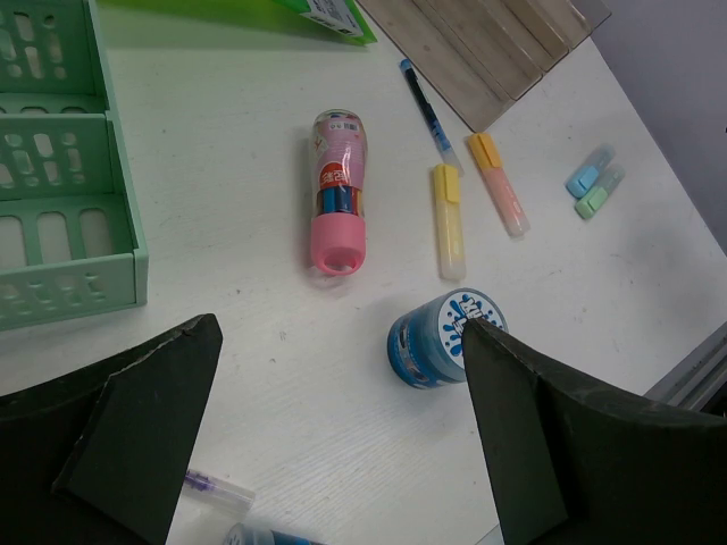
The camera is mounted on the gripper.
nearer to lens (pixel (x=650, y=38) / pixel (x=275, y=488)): pixel (x=275, y=488)
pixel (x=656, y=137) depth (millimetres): 711
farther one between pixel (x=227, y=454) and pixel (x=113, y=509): pixel (x=227, y=454)
